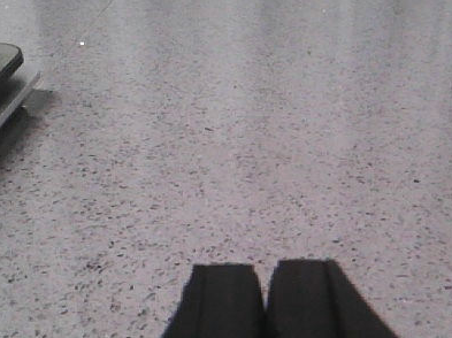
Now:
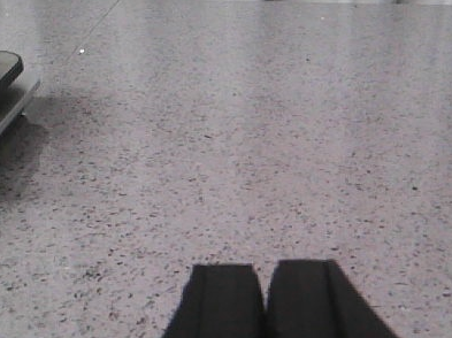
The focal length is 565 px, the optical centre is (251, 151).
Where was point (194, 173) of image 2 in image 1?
[195, 165]
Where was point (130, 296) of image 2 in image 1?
[131, 288]
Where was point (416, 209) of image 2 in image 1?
[418, 202]
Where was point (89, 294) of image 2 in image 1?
[90, 286]
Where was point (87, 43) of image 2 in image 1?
[88, 35]
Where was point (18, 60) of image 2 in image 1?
[18, 52]
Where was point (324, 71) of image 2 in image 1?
[326, 64]
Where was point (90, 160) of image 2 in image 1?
[90, 152]
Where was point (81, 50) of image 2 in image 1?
[81, 42]
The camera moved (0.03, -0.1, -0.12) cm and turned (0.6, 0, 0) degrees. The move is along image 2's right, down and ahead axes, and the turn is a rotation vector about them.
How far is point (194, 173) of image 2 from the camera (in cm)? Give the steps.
In image 1: (195, 165)
Lens distortion: small
With the camera's turn undone = (195, 165) rotated by (-0.6, 0, 0) degrees = (195, 171)
Disparity in y = 171 - 173 = -2 px, too small to triangulate
Depth by eye ≈ 31.4 cm
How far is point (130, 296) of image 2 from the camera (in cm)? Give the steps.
In image 1: (131, 288)
Lens distortion: small
With the camera's turn undone = (131, 288) rotated by (-0.6, 0, 0) degrees = (131, 294)
Disparity in y = 294 - 296 = -2 px, too small to triangulate
Depth by eye ≈ 22.9 cm
